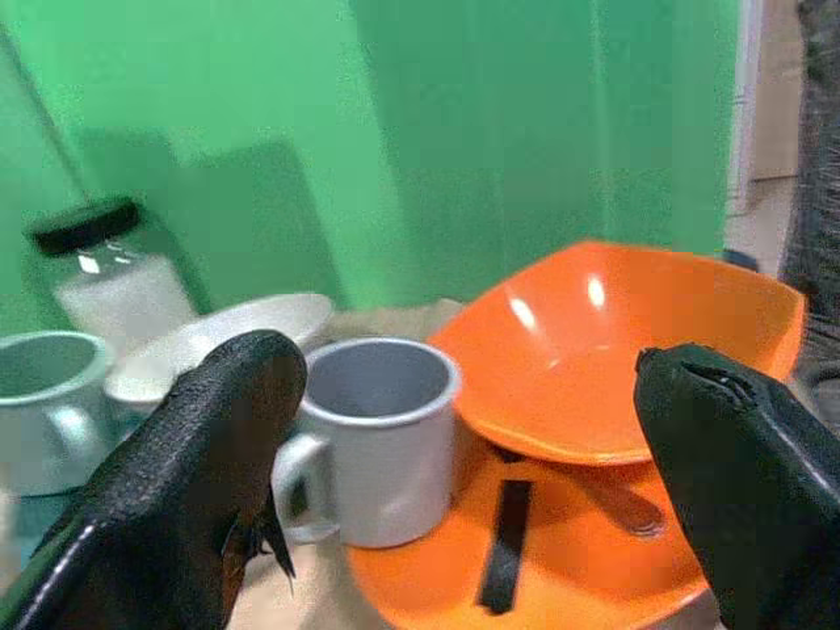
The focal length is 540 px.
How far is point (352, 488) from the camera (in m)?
0.24
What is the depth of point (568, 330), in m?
0.36
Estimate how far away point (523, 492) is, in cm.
28.0
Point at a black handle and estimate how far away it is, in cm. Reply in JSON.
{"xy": [502, 546], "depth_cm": 25.6}
